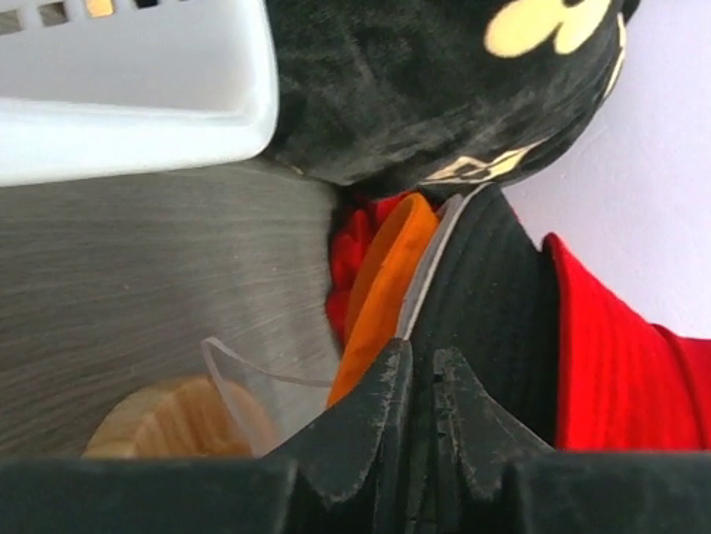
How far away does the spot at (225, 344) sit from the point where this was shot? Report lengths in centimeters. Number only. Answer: 36.1
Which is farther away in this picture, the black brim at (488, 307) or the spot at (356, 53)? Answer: spot at (356, 53)
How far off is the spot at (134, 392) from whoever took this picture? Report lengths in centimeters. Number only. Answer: 28.3
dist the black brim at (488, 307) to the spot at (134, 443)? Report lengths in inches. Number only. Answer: 6.0
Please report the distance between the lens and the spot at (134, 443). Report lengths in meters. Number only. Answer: 0.246
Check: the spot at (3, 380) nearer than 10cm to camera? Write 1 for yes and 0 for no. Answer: 0
